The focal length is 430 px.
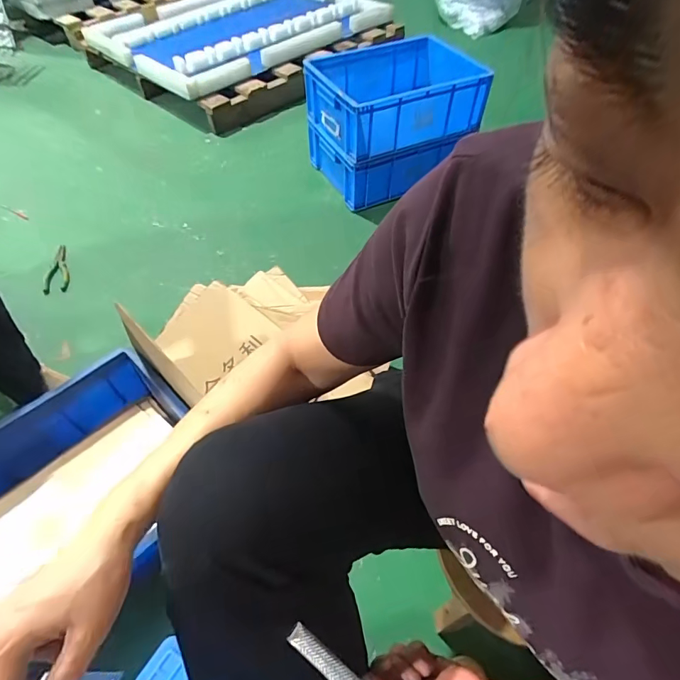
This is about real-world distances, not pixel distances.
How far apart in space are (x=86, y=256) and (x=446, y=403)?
1391mm

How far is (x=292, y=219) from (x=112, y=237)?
0.81 m

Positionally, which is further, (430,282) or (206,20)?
(206,20)

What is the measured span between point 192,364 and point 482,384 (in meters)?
0.87

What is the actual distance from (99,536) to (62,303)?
113.0 cm

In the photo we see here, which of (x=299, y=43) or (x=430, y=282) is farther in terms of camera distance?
(x=299, y=43)

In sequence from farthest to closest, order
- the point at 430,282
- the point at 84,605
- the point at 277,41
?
the point at 277,41 > the point at 84,605 > the point at 430,282

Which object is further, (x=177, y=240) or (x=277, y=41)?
(x=277, y=41)

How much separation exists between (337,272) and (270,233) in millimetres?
266

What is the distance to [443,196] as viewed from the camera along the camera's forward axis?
22.7 centimetres

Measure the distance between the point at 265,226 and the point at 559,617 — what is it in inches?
54.99

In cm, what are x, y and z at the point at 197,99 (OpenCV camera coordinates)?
(-60.3, -101.8, 181.2)

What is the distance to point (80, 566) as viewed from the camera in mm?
304

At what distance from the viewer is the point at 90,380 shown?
2.786 feet

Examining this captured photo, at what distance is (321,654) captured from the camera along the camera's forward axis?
0.694 feet

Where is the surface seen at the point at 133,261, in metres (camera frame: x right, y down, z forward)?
(-0.625, -0.238, 1.297)

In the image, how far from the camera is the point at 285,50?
6.390ft

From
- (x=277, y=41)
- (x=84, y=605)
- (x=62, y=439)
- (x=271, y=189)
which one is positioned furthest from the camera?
(x=277, y=41)

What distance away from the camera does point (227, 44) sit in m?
1.98

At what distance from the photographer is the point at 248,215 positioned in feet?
4.86

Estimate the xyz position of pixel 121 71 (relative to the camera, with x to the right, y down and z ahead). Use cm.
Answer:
(-114.0, -140.4, 223.5)

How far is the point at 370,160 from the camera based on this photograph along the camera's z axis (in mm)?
1331

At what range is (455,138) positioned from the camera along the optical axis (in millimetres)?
1410
